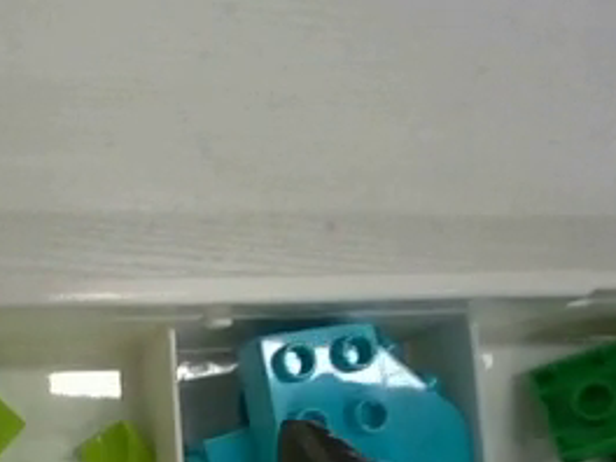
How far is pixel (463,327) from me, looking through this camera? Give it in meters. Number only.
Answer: 0.266
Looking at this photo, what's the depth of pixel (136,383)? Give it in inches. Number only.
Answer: 10.3
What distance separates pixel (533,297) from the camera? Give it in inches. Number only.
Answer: 10.0
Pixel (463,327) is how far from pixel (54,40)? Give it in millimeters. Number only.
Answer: 152
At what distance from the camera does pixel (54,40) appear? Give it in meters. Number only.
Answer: 0.286
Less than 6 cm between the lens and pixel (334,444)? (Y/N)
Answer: N
